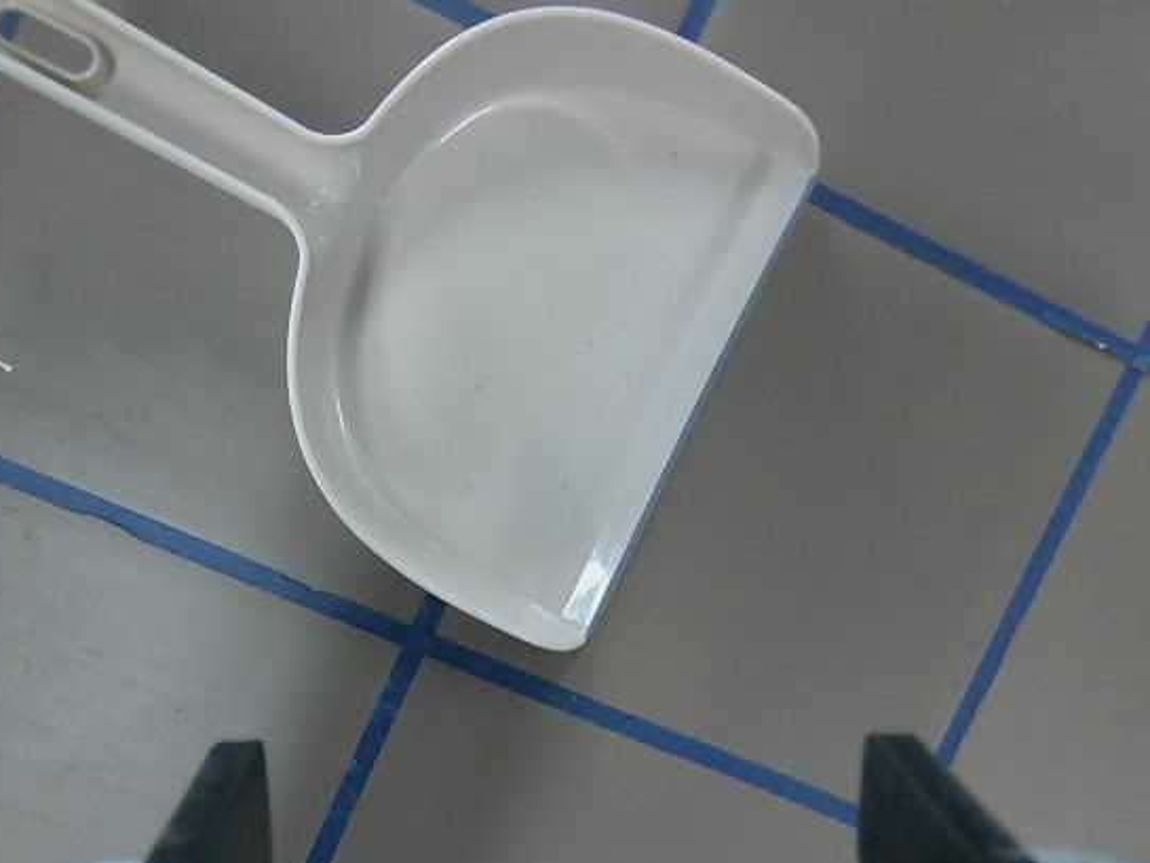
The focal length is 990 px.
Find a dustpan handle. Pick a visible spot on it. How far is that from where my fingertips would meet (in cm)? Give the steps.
Where the fingertips would meet: at (562, 743), depth ≈ 15.9 cm
Dustpan handle: at (133, 85), depth ≈ 30.6 cm
Ahead = object depth - fingertip depth = 30.6 - 15.9 = 14.7 cm
Right of the fingertips ≈ -12.2 cm
Down from the fingertips ≈ -16.9 cm
Total distance = √(ahead² + right² + down²) = √(14.7² + (-12.2)² + (-16.9)²) = 25.5 cm
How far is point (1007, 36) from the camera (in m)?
0.41
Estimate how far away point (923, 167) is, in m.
0.41
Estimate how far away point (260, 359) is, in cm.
39.3
